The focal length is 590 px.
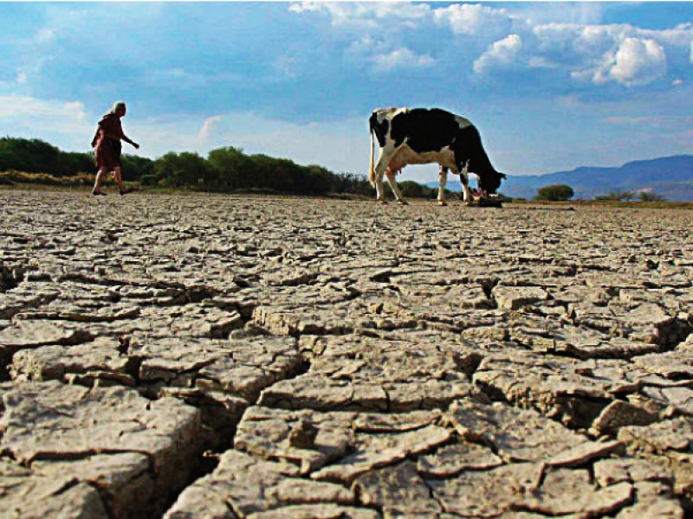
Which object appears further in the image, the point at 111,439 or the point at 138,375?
the point at 138,375

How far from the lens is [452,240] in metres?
4.58

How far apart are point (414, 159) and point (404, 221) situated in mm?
4687

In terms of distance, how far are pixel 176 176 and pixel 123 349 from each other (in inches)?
689

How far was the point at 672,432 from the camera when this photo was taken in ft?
4.25

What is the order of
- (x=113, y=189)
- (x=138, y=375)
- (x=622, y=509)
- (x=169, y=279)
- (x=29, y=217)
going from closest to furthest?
(x=622, y=509), (x=138, y=375), (x=169, y=279), (x=29, y=217), (x=113, y=189)

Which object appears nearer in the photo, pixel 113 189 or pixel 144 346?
pixel 144 346

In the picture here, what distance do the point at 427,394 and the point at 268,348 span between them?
0.56 metres

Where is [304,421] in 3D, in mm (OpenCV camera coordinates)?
(-92, 355, 1284)

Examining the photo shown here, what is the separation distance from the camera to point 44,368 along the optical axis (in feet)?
5.07

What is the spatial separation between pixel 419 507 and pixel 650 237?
195 inches

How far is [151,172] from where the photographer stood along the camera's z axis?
68.8 ft

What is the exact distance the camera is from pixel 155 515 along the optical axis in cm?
104

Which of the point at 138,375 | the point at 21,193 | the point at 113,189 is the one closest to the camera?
the point at 138,375

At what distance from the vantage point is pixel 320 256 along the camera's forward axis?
361cm

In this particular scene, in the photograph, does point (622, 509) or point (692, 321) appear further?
point (692, 321)

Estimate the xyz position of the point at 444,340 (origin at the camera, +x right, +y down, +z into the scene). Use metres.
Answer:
(0.32, 0.26, 1.92)

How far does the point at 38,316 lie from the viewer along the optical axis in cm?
204

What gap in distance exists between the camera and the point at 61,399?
137cm

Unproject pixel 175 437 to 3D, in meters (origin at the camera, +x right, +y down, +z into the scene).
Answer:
(-0.35, 0.37, 1.21)

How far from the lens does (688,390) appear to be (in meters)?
1.54

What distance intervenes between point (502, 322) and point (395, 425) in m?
0.98

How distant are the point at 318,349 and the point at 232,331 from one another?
1.12 ft
